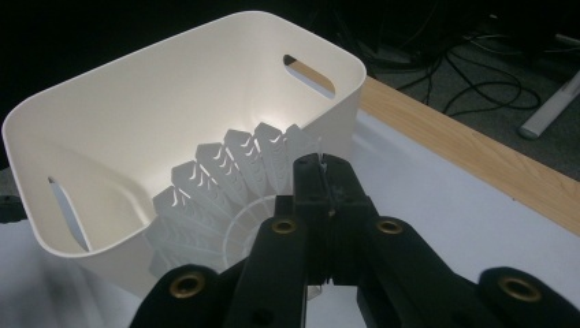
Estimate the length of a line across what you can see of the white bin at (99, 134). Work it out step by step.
Actual size ≈ 26.2 cm
Edges: (34, 232), (319, 38)
Size in the image = √((319 - 34)² + (232 - 38)²) = 345 px
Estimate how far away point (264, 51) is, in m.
0.349
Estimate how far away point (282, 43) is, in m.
0.326
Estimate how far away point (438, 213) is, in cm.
32.2
